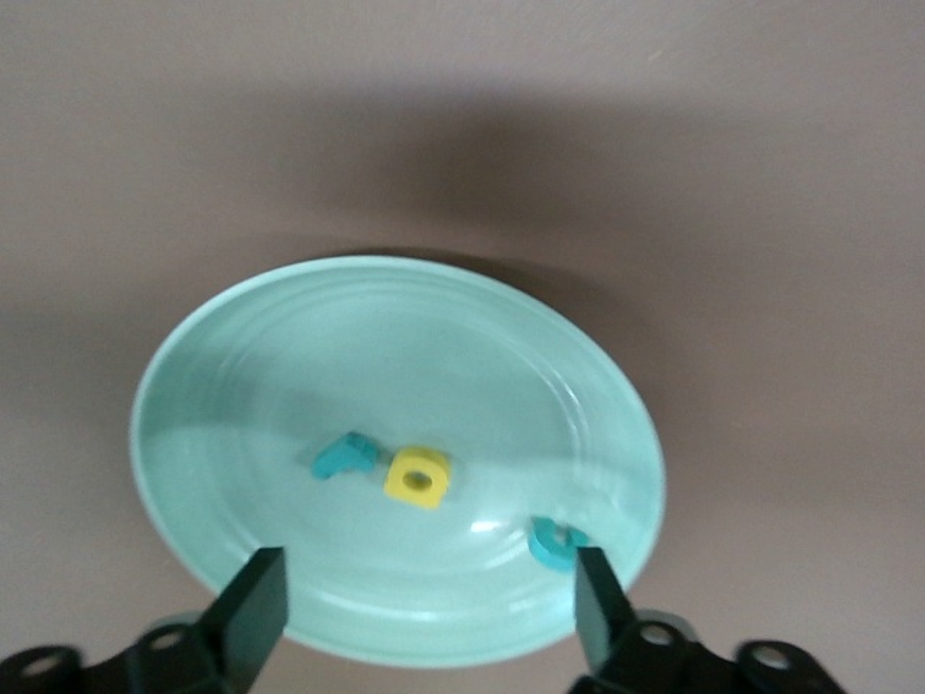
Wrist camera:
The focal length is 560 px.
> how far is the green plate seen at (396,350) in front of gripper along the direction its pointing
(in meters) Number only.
0.044
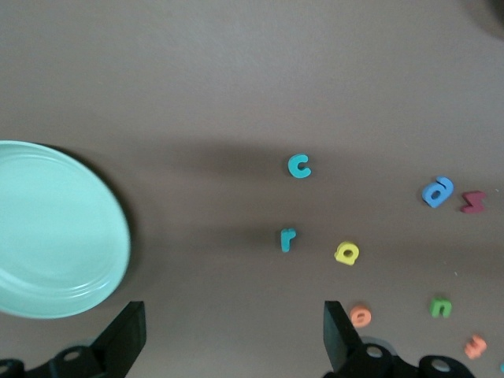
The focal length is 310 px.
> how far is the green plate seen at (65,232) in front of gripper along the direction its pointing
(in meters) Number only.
0.166
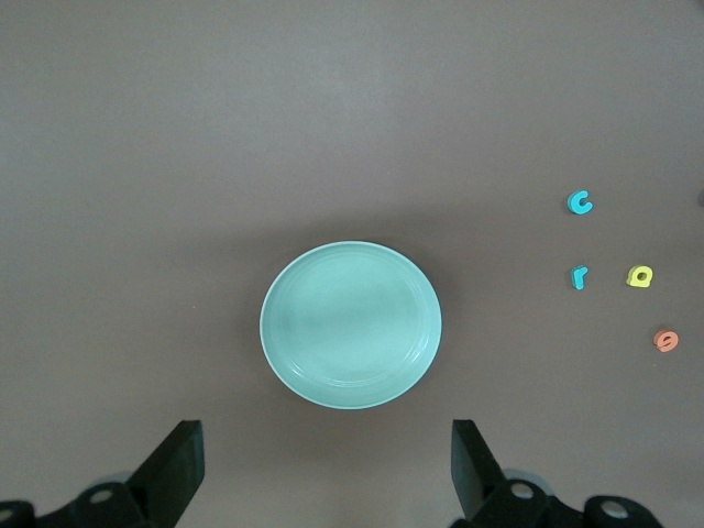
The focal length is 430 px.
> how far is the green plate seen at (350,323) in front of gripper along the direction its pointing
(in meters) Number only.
0.317
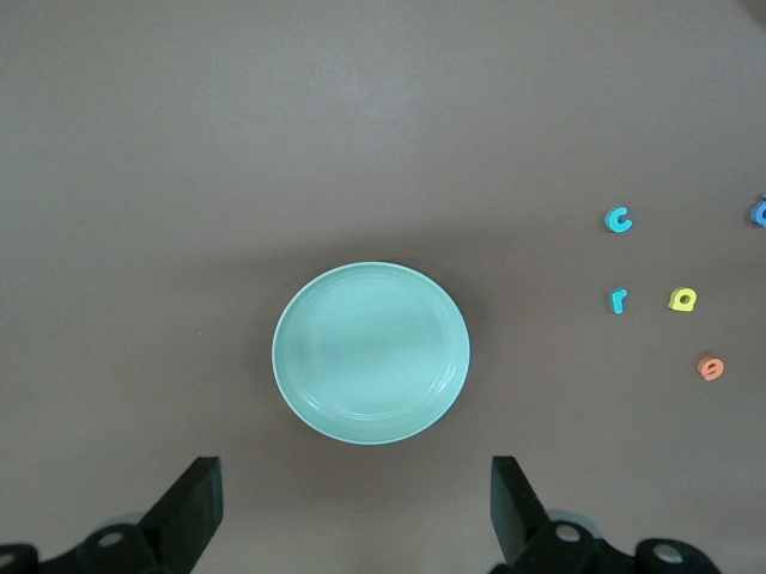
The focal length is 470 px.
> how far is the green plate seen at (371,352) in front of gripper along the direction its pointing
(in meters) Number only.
0.317
